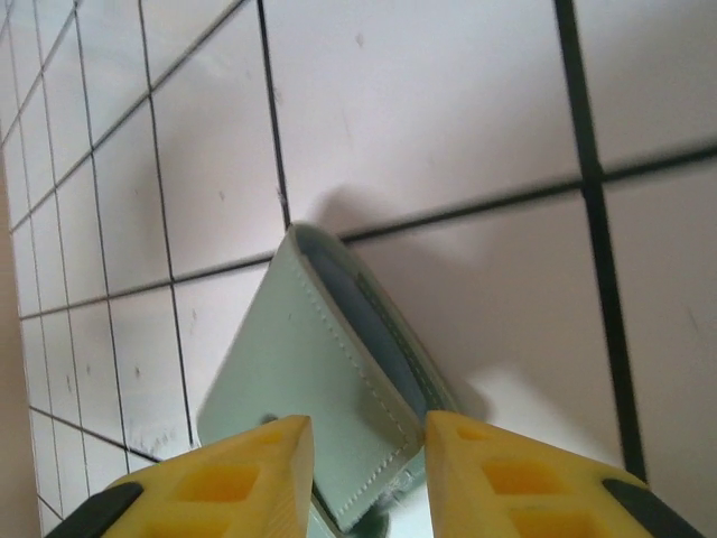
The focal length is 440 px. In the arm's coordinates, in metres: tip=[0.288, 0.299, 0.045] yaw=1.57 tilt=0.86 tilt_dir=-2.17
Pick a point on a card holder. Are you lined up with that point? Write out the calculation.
Card holder: pixel (303, 381)
Going straight down, the gripper lands at: (388, 428)
Gap right in the picture ≈ -0.030 m
Gap up in the picture ≈ 0.005 m
Picture right, in the arm's axes = (cos(yaw), sin(yaw)) = (cos(1.57), sin(1.57)) = (0.001, 1.000)
Picture up, in the arm's axes = (-sin(yaw), cos(yaw)) = (-1.000, 0.001)
Move = gap right * picture right + gap up * picture up = -0.030 * (0.001, 1.000) + 0.005 * (-1.000, 0.001) = (-0.005, -0.030) m
Target = tip + move = (0.288, 0.299) + (-0.005, -0.030) = (0.283, 0.269) m
Length of the move = sqrt((-0.005)^2 + (-0.030)^2) = 0.030 m
Lined up (within 0.02 m)? 0.030 >= 0.02, so no
